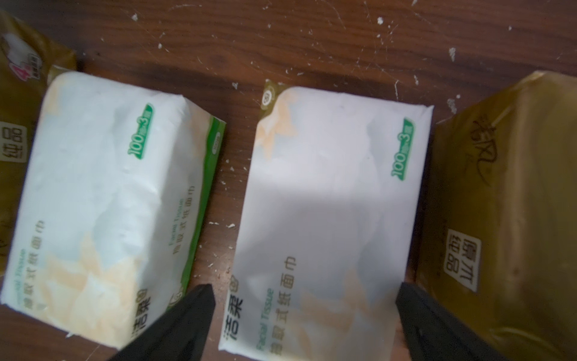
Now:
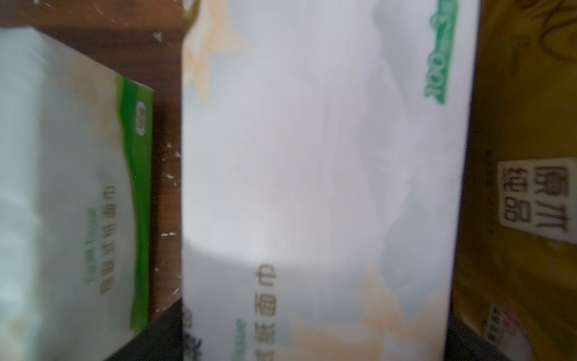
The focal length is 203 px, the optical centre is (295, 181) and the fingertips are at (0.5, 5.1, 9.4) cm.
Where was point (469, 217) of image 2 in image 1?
[429, 261]
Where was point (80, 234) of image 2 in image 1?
[173, 214]
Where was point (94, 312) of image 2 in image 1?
[168, 265]
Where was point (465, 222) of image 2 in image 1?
[426, 263]
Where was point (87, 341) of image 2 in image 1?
[161, 282]
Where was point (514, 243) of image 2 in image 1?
[448, 285]
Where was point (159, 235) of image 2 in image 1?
[207, 222]
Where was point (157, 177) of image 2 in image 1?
[214, 182]
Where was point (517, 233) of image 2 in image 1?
[450, 278]
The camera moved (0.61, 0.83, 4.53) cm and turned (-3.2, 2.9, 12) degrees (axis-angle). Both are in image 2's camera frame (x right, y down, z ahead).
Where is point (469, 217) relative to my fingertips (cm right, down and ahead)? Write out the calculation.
Match in image 1: (429, 261)
Lens distortion: small
Without the rotation = (429, 261) rotated by (3.2, -2.9, -12) degrees = (425, 219)
Disparity in x = 425 - 469 = -44 px
Pixels from centre = 425 - 295 = 130 px
Depth = (focal length * move right - pixels from centre * move ahead) / disparity = (203 * 0.61 - 130 * 4.53) / (-44) = (123.83 - 588.9) / (-44) = -465.07 / (-44) = 10.6 cm
Right of the camera = (x - centre x) * depth / focal length = (469 - 295) * 10.6 / 203 = 9.1 cm
Down from the camera = (y - centre y) * depth / focal length = (217 - 181) * 10.6 / 203 = 1.9 cm
From the fingertips = (right, down, depth) - fingertips = (9.1, 1.9, 10.6) - (0.5, 5.1, 9.4) = (8.6, -3.2, 1.2) cm
Between the fingers? no
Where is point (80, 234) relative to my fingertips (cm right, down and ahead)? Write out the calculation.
Match in image 1: (173, 214)
Lens distortion: small
Without the rotation = (173, 214) rotated by (3.2, -2.9, -12) degrees = (169, 230)
Disparity in x = 169 - 80 = 89 px
Pixels from centre = 169 - 295 = -126 px
Depth = (focal length * move right - pixels from centre * move ahead) / disparity = (203 * 0.61 - (-126) * 4.53) / 89 = (123.83 - (-570.78)) / 89 = 694.61 / 89 = 7.8 cm
Right of the camera = (x - centre x) * depth / focal length = (80 - 295) * 7.8 / 203 = -8.3 cm
Down from the camera = (y - centre y) * depth / focal length = (234 - 181) * 7.8 / 203 = 2.0 cm
From the fingertips = (right, down, depth) - fingertips = (-8.3, 2.0, 7.8) - (0.5, 5.1, 9.4) = (-8.8, -3.1, -1.6) cm
Between the fingers? no
